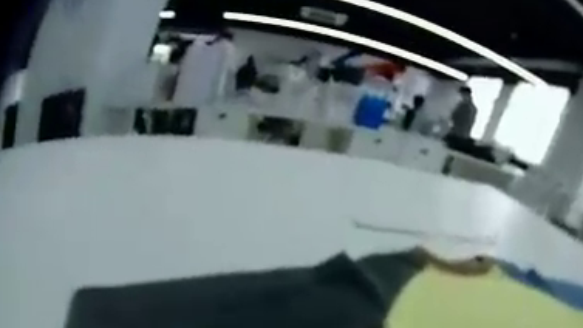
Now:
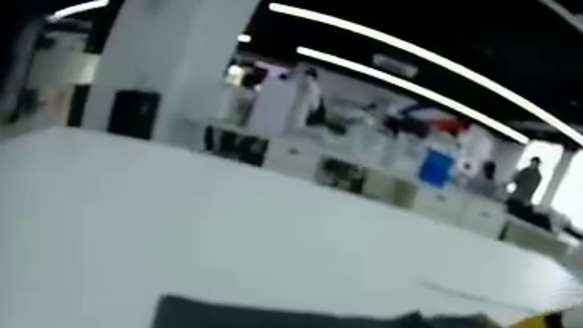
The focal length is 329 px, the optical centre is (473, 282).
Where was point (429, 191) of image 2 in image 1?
[365, 134]
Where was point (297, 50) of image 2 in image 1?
[224, 15]
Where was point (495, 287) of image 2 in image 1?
[435, 221]
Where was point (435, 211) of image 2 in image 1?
[372, 153]
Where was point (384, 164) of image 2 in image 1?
[318, 114]
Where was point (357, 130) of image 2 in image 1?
[289, 85]
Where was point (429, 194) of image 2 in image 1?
[365, 137]
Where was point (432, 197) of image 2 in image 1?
[369, 140]
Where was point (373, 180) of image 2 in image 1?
[309, 132]
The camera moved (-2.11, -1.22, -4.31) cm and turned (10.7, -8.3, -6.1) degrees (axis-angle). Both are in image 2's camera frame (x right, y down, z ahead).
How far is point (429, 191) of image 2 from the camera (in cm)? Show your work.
Match in image 1: (365, 134)
Lens distortion: too large to triangulate
Estimated depth ~ 236.7 cm
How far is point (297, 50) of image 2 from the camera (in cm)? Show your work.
Match in image 1: (224, 15)
Lens distortion: too large to triangulate
Estimated depth ~ 418.6 cm
